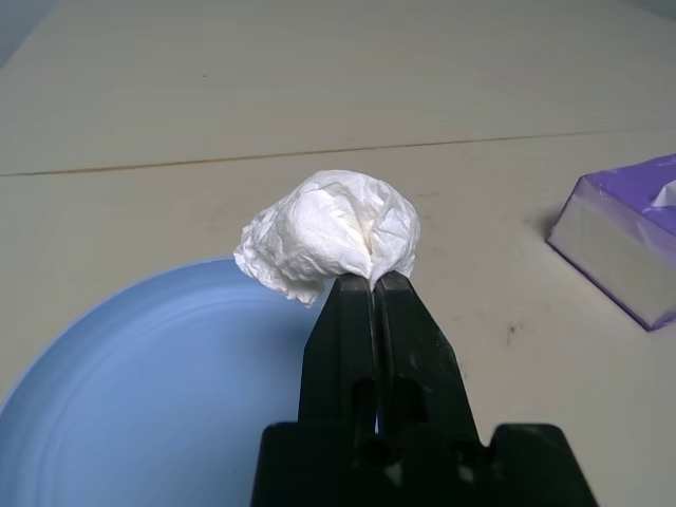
Question: What's the camera depth reading for pixel 593,423 in centimeters? Answer in JSON.
Answer: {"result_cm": 22.1}

Question: Does pixel 614,364 appear deeper in the image than pixel 371,331? Answer in JSON.
Answer: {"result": true}

Question: please estimate depth for pixel 116,303
Report lengths in centimeters. Answer in JSON.
Answer: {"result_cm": 23.2}

Question: Is pixel 327,37 less than 100 cm out from the lens? Answer in JSON.
Answer: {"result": true}

Question: What's the range from the camera to pixel 634,297 in centimeters? Answer in JSON.
Answer: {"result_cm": 26.9}

Question: What's the depth to pixel 609,466 in centimeters? Answer in JSON.
Answer: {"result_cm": 20.6}

